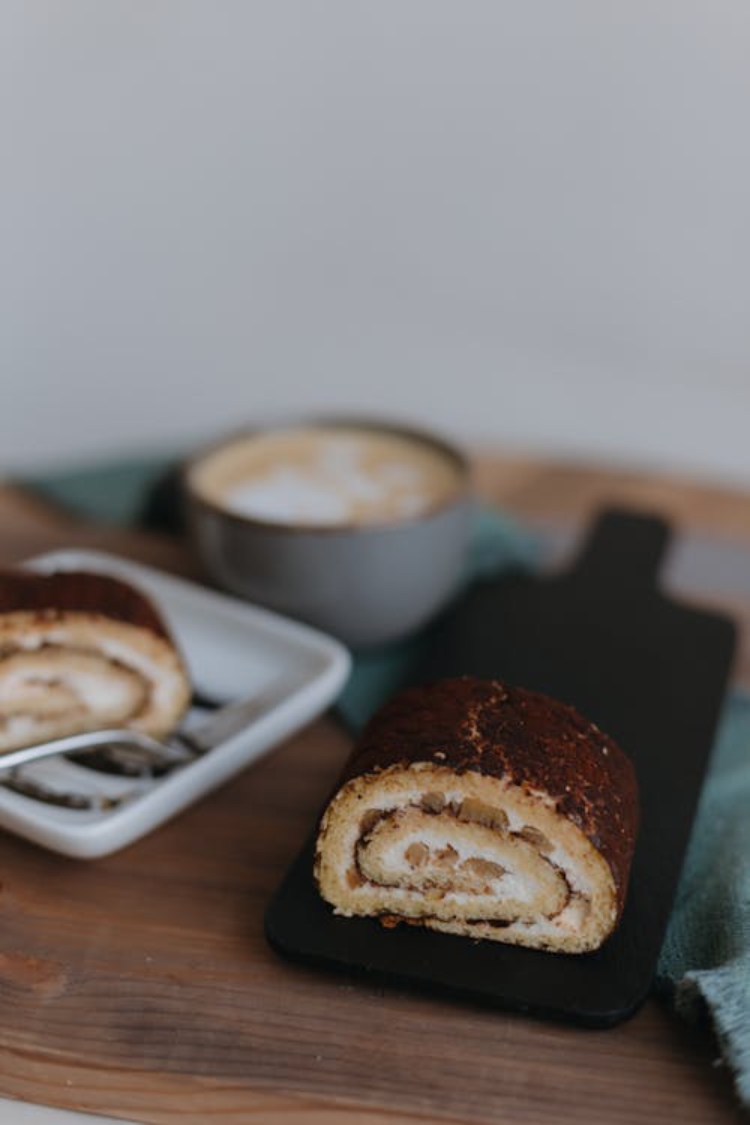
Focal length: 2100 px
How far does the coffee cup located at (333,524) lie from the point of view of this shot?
approximately 75.3cm

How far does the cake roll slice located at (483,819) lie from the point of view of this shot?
approximately 59.8cm

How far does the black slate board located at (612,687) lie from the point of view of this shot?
approximately 72.1cm

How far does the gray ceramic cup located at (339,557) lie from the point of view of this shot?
approximately 73.2cm

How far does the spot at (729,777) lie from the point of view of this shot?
approximately 69.1cm

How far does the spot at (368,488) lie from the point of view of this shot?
approximately 78.3cm

